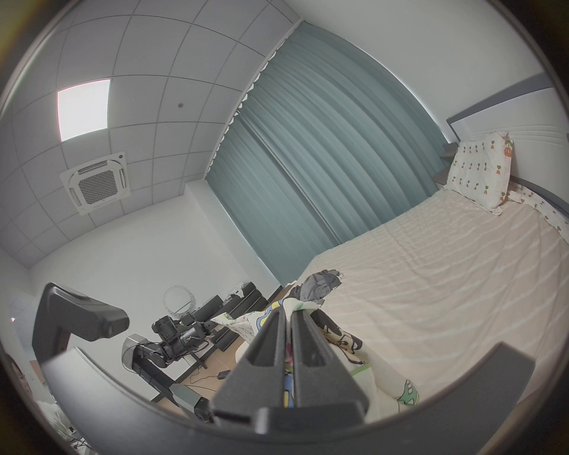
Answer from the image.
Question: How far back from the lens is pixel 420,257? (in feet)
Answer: About 2.0 ft.

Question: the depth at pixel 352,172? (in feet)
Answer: About 5.1 ft.

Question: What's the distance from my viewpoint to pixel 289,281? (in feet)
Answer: About 9.4 ft.

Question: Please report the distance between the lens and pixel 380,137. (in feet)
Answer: About 4.1 ft.

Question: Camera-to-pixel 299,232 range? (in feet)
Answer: About 7.5 ft.

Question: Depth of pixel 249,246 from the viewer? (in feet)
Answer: About 10.0 ft.

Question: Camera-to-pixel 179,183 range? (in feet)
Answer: About 8.7 ft.

